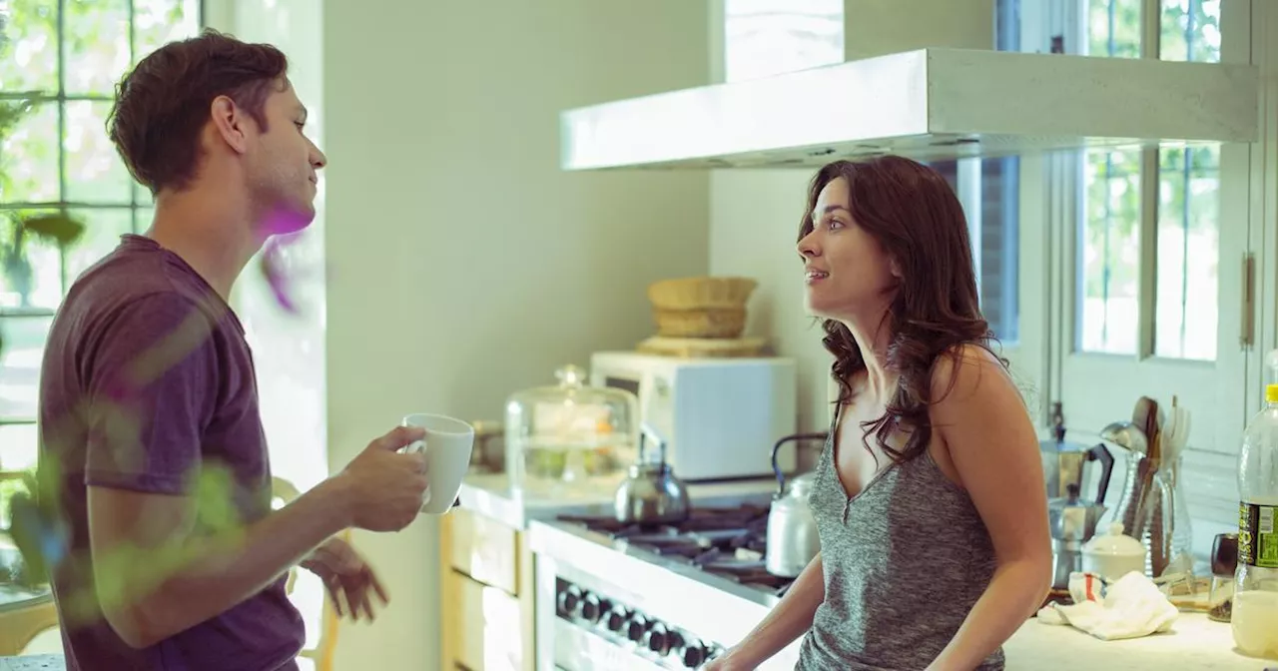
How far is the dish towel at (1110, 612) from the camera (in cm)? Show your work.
Opposite edges: (1041, 622), (1149, 578)
Actual span ≈ 17.4 cm
Span in the image = √((1149 - 1041)² + (622 - 578)²) = 117 px
Focal length ≈ 1370 px
Depth = focal length · actual span / span in the image = 1370 · 17.4 / 117 = 203.7 cm
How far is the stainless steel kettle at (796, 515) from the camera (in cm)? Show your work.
Opposite edges: (800, 433), (789, 578)
Actual span ≈ 26.8 cm
Span in the image = √((800 - 789)² + (578 - 433)²) = 145 px
Depth = focal length · actual span / span in the image = 1370 · 26.8 / 145 = 253.2 cm
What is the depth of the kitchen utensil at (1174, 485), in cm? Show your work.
Opposite edges: (1176, 396), (1173, 574)
Actual span ≈ 30.4 cm
Span in the image = √((1176 - 1173)² + (574 - 396)²) = 178 px
Depth = focal length · actual span / span in the image = 1370 · 30.4 / 178 = 234.0 cm
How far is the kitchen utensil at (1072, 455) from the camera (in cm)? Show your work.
Opposite edges: (1060, 401), (1060, 497)
Actual span ≈ 17.3 cm
Span in the image = 497 - 401 = 96 px
Depth = focal length · actual span / span in the image = 1370 · 17.3 / 96 = 246.9 cm
